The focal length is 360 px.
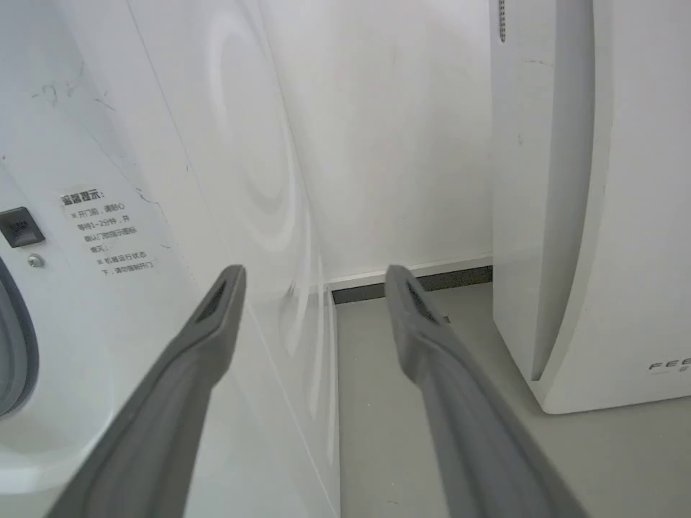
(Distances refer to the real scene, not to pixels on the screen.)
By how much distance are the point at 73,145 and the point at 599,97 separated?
0.382 m

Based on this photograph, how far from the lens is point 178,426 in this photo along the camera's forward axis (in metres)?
0.062

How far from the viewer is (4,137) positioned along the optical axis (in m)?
0.139

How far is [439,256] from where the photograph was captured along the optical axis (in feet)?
2.509

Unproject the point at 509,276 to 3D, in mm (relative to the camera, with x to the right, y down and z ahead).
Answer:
(244, 26, 554)

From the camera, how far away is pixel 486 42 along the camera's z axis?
1.861 ft

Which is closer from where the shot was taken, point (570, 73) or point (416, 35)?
point (570, 73)

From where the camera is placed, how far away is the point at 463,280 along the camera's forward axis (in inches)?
31.54

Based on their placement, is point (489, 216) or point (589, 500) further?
point (489, 216)

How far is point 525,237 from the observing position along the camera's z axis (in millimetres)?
466

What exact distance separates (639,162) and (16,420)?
0.594 meters

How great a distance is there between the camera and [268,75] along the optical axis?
0.493m

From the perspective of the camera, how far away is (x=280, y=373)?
1.007ft

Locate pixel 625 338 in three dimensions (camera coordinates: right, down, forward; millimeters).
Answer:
(326, 93, 437)

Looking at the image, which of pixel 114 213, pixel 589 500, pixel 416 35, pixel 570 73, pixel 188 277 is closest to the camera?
pixel 114 213

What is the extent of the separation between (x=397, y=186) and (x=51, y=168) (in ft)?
1.940

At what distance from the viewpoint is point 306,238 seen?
0.565 m

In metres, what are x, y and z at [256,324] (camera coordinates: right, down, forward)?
(-0.068, 0.050, 0.266)

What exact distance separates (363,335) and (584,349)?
0.379m

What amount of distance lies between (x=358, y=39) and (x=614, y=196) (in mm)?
429

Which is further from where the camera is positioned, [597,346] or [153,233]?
[597,346]

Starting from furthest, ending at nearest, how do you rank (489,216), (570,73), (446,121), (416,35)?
(489,216), (446,121), (416,35), (570,73)

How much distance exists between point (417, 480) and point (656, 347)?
0.340 meters
